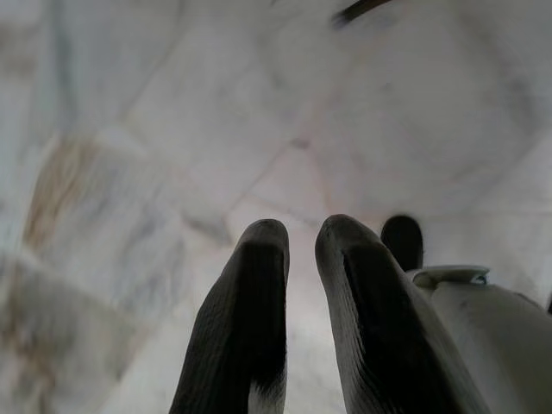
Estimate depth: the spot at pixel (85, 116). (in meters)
0.830m.

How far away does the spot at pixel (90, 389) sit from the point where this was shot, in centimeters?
84.0cm.

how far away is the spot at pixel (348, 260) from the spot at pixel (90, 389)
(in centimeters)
99.6cm.

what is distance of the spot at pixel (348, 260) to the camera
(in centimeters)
7.2cm.

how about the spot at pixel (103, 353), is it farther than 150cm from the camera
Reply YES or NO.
NO.

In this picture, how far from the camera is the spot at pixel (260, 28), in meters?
0.763m.

